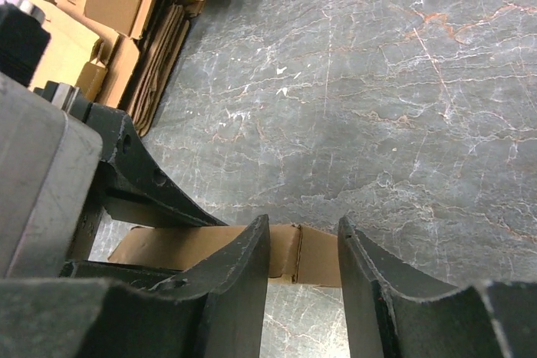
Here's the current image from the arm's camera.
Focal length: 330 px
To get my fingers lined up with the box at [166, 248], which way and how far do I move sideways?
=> To be in line with the box at [166, 248], the fingertips should slide 77 millimeters left.
